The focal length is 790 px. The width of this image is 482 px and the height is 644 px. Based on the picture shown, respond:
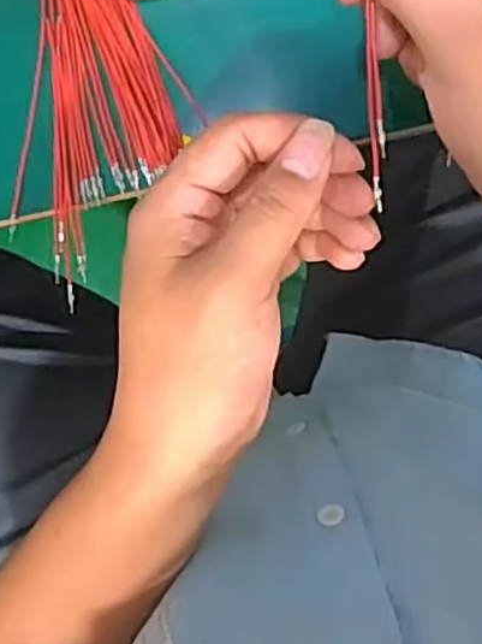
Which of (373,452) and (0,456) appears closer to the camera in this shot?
(373,452)

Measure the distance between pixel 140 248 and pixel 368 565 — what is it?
0.16m

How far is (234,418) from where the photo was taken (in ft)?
0.85

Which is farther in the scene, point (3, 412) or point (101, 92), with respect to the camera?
point (3, 412)

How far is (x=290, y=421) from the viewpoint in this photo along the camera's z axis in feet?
1.46

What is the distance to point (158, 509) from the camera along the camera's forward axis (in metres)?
0.27

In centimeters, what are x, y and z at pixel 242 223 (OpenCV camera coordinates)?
(0.0, -3.2, 25.5)

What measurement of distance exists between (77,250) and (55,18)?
0.10 metres

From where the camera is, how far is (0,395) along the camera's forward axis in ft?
1.84

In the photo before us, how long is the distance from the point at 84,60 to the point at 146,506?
0.19 meters

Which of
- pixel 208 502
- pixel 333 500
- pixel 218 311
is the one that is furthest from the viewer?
pixel 333 500

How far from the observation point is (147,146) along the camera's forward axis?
334mm

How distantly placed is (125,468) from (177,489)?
1.9 centimetres

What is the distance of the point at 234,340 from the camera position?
25.1 cm

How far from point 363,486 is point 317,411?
9.1 cm

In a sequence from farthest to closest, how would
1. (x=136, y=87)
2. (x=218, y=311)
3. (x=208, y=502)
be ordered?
1. (x=136, y=87)
2. (x=208, y=502)
3. (x=218, y=311)

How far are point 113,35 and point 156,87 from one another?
0.03m

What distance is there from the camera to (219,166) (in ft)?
0.89

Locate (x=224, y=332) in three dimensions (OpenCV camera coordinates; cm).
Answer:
(-0.5, 0.3, 25.0)

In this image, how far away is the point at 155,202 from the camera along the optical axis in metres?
0.27

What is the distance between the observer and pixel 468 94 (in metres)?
0.23

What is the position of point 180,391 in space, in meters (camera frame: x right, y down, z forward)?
(-0.019, 0.022, 0.257)

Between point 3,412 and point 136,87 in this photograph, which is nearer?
point 136,87
